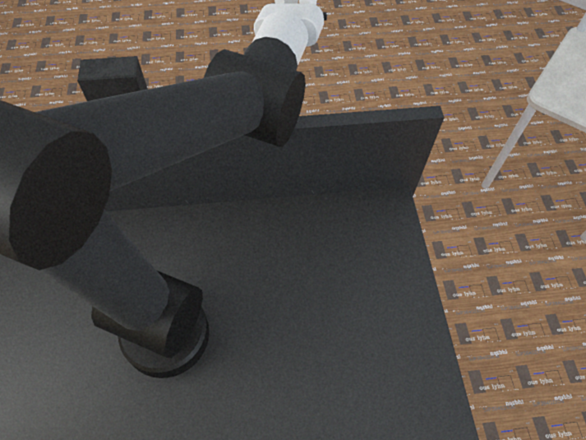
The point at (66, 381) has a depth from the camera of 60.9 cm.
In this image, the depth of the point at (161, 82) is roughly 215.9 cm.
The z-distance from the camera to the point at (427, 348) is 63.6 cm.
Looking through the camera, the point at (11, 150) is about 24.7 cm away.
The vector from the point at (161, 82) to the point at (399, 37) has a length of 108.9 cm.
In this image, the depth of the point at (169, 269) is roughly 68.6 cm.
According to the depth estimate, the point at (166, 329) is 50.6 cm from the camera.
